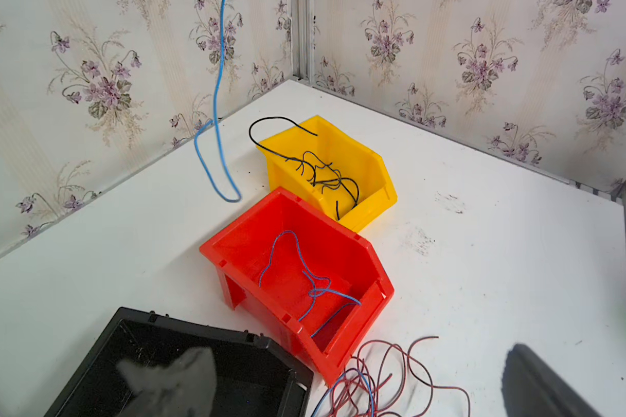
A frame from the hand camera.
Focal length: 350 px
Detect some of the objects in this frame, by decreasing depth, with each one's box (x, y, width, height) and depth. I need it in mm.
yellow plastic bin: [260, 116, 137, 116], 533 mm
red plastic bin: [200, 188, 194, 197], 384 mm

